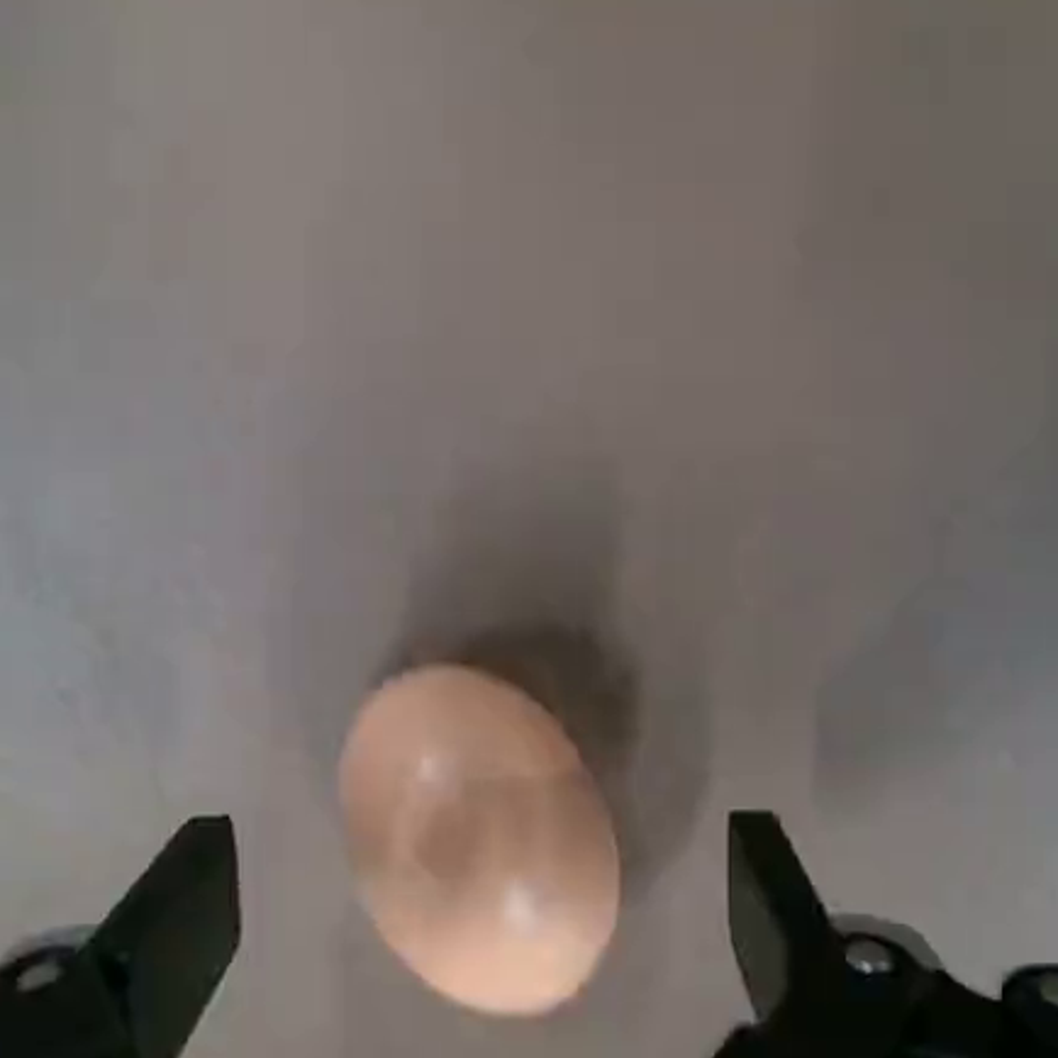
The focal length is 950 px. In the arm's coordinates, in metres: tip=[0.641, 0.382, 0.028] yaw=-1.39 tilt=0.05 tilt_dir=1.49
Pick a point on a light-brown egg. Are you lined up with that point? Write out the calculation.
Light-brown egg: pixel (481, 834)
Going straight down, the gripper lands at: (490, 829)
Error right in the picture ≈ -0.001 m
Error up in the picture ≈ 0.001 m
Picture right, in the arm's axes = (cos(yaw), sin(yaw)) = (cos(-1.39), sin(-1.39)) = (0.180, -0.984)
Picture up, in the arm's axes = (-sin(yaw), cos(yaw)) = (0.984, 0.180)
Move = error right × picture right + error up × picture up = -0.001 × (0.180, -0.984) + 0.001 × (0.984, 0.180) = (0.001, 0.001) m
Goal = tip + move = (0.641, 0.382) + (0.001, 0.001) = (0.642, 0.383) m
Length of the move = √(0.001² + 0.001²) = 0.001 m
Lined up (within 0.02 m)? 0.001 < 0.02, so yes
